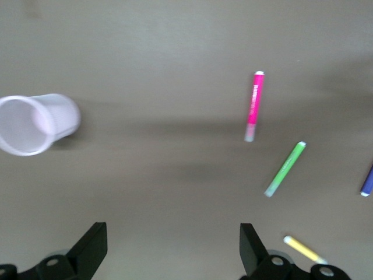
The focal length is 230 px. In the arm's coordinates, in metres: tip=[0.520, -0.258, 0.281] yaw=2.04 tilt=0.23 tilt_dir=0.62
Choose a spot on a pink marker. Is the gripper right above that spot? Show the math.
Pink marker: pixel (255, 105)
Where the gripper would land: (177, 128)
Gap right in the picture: about 0.146 m
Gap up in the picture: about 0.043 m
Picture right, in the arm's axes = (cos(yaw), sin(yaw)) = (cos(2.04), sin(2.04)) = (-0.452, 0.892)
Picture up, in the arm's axes = (-sin(yaw), cos(yaw)) = (-0.892, -0.452)
Move = gap right * picture right + gap up * picture up = 0.146 * (-0.452, 0.892) + 0.043 * (-0.892, -0.452) = (-0.104, 0.111) m
New position = tip + move = (0.520, -0.258) + (-0.104, 0.111) = (0.416, -0.147) m
Distance to move = sqrt((-0.104)^2 + 0.111^2) = 0.152 m
Lined up (within 0.02 m)? 0.152 >= 0.02, so no
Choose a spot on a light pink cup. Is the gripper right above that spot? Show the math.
Light pink cup: pixel (32, 124)
Where the gripper would land: (177, 128)
Gap right in the picture: about -0.262 m
Gap up in the picture: about 0.021 m
Picture right, in the arm's axes = (cos(yaw), sin(yaw)) = (cos(2.04), sin(2.04)) = (-0.452, 0.892)
Picture up, in the arm's axes = (-sin(yaw), cos(yaw)) = (-0.892, -0.452)
Move = gap right * picture right + gap up * picture up = -0.262 * (-0.452, 0.892) + 0.021 * (-0.892, -0.452) = (0.100, -0.243) m
New position = tip + move = (0.520, -0.258) + (0.100, -0.243) = (0.620, -0.501) m
Distance to move = sqrt(0.100^2 + (-0.243)^2) = 0.263 m
Lined up (within 0.02 m)? 0.263 >= 0.02, so no
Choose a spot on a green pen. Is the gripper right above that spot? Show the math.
Green pen: pixel (284, 169)
Where the gripper would land: (177, 128)
Gap right in the picture: about 0.215 m
Gap up in the picture: about -0.084 m
Picture right, in the arm's axes = (cos(yaw), sin(yaw)) = (cos(2.04), sin(2.04)) = (-0.452, 0.892)
Picture up, in the arm's axes = (-sin(yaw), cos(yaw)) = (-0.892, -0.452)
Move = gap right * picture right + gap up * picture up = 0.215 * (-0.452, 0.892) + (-0.084) * (-0.892, -0.452) = (-0.022, 0.230) m
New position = tip + move = (0.520, -0.258) + (-0.022, 0.230) = (0.498, -0.028) m
Distance to move = sqrt((-0.022)^2 + 0.230^2) = 0.231 m
Lined up (within 0.02 m)? 0.231 >= 0.02, so no
